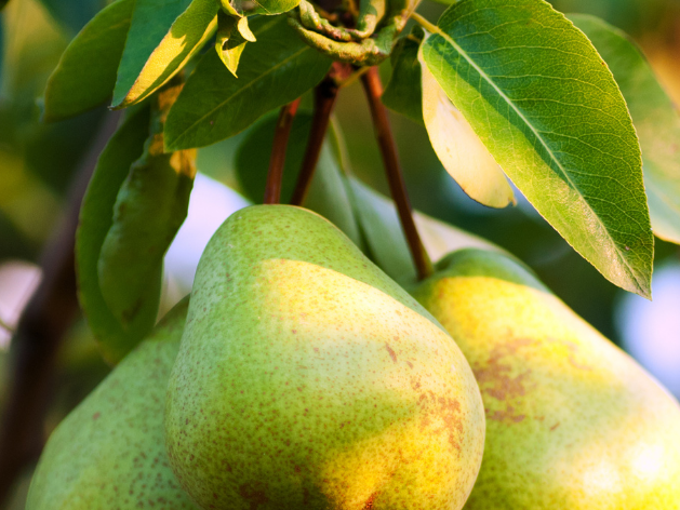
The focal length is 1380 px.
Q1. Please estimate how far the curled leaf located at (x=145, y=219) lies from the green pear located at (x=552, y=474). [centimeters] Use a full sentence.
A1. Between the curled leaf located at (x=145, y=219) and the green pear located at (x=552, y=474), the distance is 11.1 centimeters.

